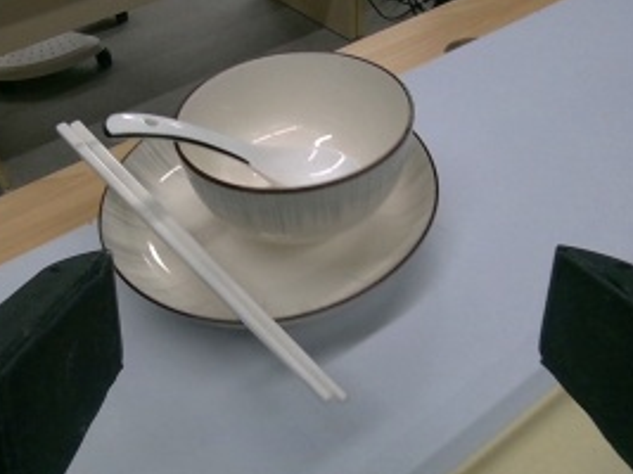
Query: Estimate how far from the lens the white ceramic spoon seen at x=188, y=133 is. [centimetres] Return JSON.
Result: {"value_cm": 23.1}
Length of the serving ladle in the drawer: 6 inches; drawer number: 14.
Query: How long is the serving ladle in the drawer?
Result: The serving ladle in the drawer is 6 inches long.
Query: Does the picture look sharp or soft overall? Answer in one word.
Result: Soft
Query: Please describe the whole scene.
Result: A place setting with dark-rimmed, pale dishes sits on a light-coloured surface, with a bowl on a plate, a spoon in the bowl and a pair of chopsticks resting across the plate's edge. Two dark gripper fingers show at the left and right edges. Behind the table there is a grey floor, with part of what looks like a wheeled base at the upper left.
Query: The spot at x=86, y=228 further away than the spot at x=451, y=46? Return JSON.
Result: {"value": false}
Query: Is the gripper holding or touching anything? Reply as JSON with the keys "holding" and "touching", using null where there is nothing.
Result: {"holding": null, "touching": null}
